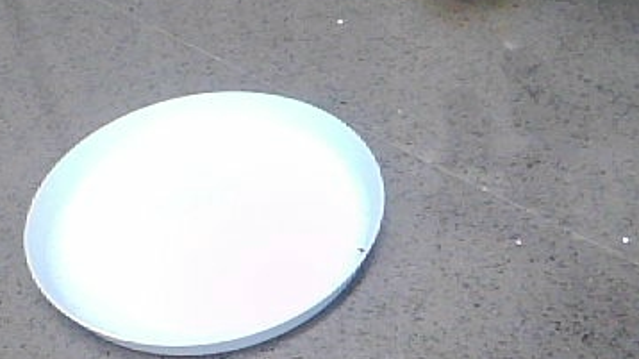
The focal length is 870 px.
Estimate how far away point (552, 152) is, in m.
0.46
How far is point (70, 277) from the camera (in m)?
0.44
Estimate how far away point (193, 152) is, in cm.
49.7
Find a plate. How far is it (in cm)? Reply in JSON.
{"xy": [207, 220], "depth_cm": 46.0}
